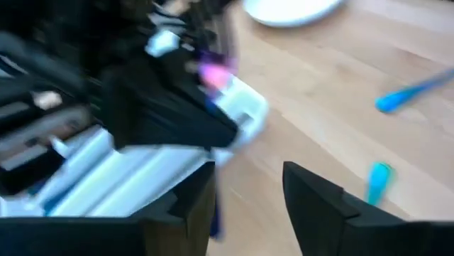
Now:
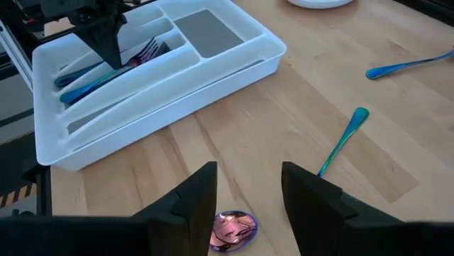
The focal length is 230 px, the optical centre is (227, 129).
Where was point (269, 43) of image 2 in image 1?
[247, 98]
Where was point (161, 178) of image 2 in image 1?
out of view
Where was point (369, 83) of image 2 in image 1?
[383, 118]
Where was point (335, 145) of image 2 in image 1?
hidden
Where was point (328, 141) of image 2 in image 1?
hidden
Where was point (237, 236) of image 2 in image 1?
out of view
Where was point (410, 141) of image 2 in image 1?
out of view
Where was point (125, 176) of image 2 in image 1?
out of view
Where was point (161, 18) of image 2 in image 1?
hidden
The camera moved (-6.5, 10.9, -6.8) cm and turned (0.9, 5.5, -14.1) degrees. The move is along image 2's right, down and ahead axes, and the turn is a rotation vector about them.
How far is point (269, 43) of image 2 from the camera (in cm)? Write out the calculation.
In image 1: (247, 98)
Lens distortion: small
Without the rotation = (247, 98) rotated by (-0.9, -5.5, 14.1) degrees = (232, 105)
Parallax in y = 105 - 43 = 62 px
Pixels from centre = 105 - 129 = -24 px
Depth = (focal length * move down - pixels from centre * move ahead) / parallax = (230 * 10.9 - (-24) * (-6.8)) / 62 = (2507 - 163.2) / 62 = 2343.8 / 62 = 37.8 cm
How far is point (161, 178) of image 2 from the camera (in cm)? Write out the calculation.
In image 1: out of view, so can't triangulate
Depth ≈ 30.9 cm
